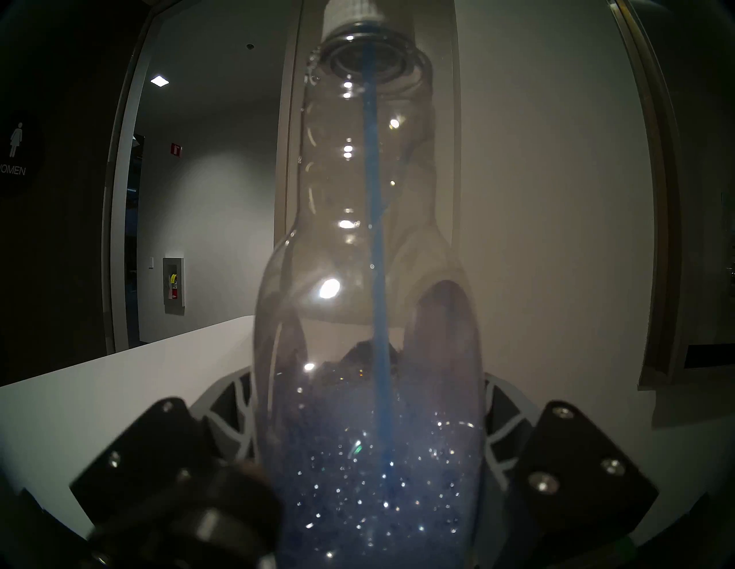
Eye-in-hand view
**How far does point (x=189, y=293) lie from the point of view of this shot?
1) 5.283 m 2) 2.849 m**
2)

**Which one is more in the foreground, point (x=599, y=167) or point (x=170, y=140)?
1) point (x=599, y=167) 2) point (x=170, y=140)**
1)

**What's the distance between point (x=624, y=384) and point (x=486, y=305)?
1) 0.708 m 2) 0.238 m 3) 0.410 m**
2)

**what depth is point (x=624, y=384) at
1) 0.188 m 2) 0.336 m 3) 0.602 m**
2)

